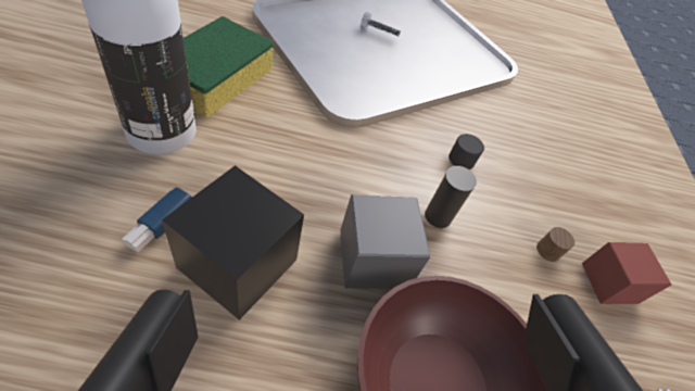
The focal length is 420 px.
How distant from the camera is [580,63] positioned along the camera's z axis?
543 millimetres

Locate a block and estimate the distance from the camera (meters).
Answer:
(382, 241), 0.265 meters

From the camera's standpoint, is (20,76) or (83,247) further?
(20,76)

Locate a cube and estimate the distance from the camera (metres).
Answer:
[235,239], 0.237 metres

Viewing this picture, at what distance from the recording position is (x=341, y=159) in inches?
14.44

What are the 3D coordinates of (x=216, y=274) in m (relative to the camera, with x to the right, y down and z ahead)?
(-0.073, 0.044, 0.236)

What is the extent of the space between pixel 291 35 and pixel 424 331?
0.342m

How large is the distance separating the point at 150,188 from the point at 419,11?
0.407 meters

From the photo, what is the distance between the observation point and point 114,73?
277 mm

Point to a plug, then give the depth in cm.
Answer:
[153, 219], 28.4 cm

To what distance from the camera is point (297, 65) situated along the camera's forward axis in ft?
1.372

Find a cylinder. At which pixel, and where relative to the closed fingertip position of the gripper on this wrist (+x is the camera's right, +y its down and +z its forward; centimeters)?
(450, 197), offset (7.2, -3.7, 17.6)

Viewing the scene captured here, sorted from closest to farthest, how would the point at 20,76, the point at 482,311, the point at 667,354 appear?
the point at 482,311
the point at 667,354
the point at 20,76

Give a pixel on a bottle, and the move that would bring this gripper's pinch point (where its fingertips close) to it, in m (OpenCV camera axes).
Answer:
(146, 70), offset (-0.135, -0.120, 0.141)

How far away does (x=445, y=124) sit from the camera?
42.1cm

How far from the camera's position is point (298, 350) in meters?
0.262

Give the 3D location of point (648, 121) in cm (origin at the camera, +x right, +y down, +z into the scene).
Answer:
(35.0, -8.6, 48.9)

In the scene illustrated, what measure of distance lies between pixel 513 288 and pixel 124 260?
27.6 cm

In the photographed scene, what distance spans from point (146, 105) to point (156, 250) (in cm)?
10.2

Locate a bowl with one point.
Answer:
(444, 341)

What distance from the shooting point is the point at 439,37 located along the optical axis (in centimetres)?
51.5

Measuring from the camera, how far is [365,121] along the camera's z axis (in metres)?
0.392

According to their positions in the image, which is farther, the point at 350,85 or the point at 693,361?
the point at 350,85
